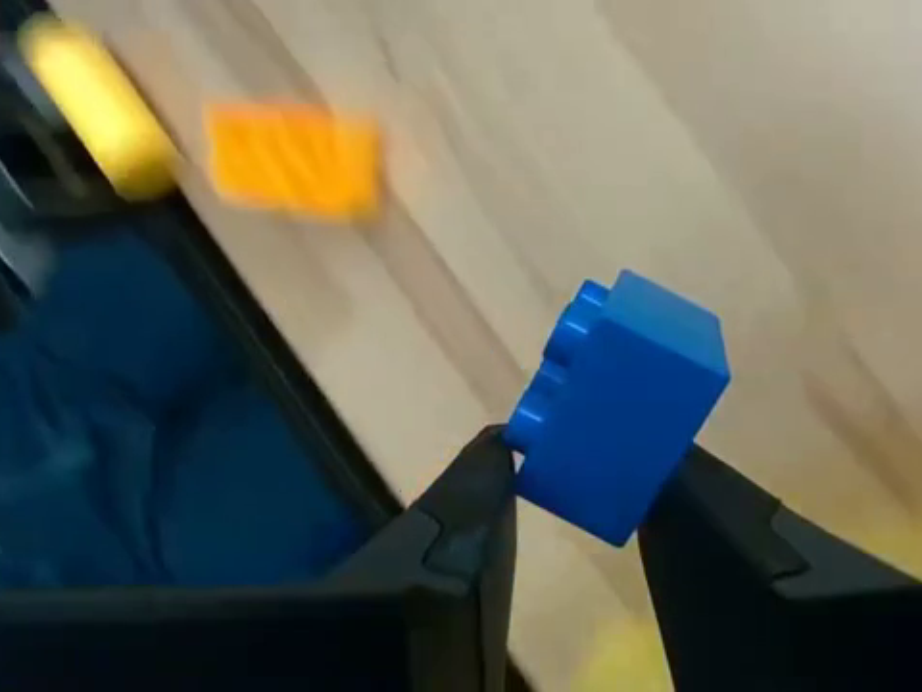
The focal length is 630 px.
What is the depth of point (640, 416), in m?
0.08
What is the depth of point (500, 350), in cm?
22.9
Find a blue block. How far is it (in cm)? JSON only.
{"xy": [629, 383], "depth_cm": 8.3}
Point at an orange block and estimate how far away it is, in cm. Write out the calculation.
Location: (291, 154)
Endpoints: (291, 106), (291, 210)
Span in the image = 210 - 106 = 104 px
True span: about 3.5 cm
Depth = focal length * true span / span in the image = 630 * 3.5 / 104 = 21.2 cm
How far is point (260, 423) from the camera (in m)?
0.30
